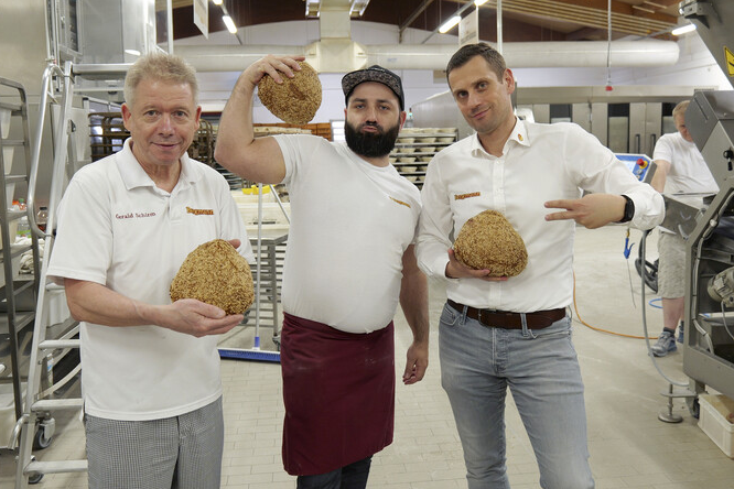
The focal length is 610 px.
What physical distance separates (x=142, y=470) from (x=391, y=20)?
16667 mm

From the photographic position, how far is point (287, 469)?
190cm

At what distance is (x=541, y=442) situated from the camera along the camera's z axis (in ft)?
5.86

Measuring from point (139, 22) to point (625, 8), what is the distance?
12.4 m

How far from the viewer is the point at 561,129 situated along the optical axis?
1903mm

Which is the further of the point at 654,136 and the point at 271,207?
the point at 654,136

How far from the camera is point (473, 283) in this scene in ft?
6.16

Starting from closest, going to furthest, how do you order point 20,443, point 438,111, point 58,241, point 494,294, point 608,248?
point 58,241 < point 494,294 < point 20,443 < point 608,248 < point 438,111

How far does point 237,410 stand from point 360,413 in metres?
2.12

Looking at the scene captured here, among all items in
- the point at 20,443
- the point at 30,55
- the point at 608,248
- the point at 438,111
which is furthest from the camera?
the point at 438,111

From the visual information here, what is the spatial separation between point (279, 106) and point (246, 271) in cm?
51

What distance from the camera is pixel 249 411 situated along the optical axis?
3.81 m

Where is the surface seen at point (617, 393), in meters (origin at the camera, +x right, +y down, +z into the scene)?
(1.61, 0.96, 3.94)

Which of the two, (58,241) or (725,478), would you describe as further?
(725,478)

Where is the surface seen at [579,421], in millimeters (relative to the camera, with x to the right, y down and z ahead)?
(612, 508, 1772)

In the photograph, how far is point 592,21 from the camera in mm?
13672

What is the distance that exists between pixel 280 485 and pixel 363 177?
5.85 ft

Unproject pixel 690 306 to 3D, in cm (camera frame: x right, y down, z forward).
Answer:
(168, 32, 316)

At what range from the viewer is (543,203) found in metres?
1.84

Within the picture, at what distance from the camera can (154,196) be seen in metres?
1.54

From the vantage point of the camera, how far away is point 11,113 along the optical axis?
3.11 metres

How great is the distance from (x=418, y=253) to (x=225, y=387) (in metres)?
2.65

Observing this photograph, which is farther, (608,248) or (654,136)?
(654,136)
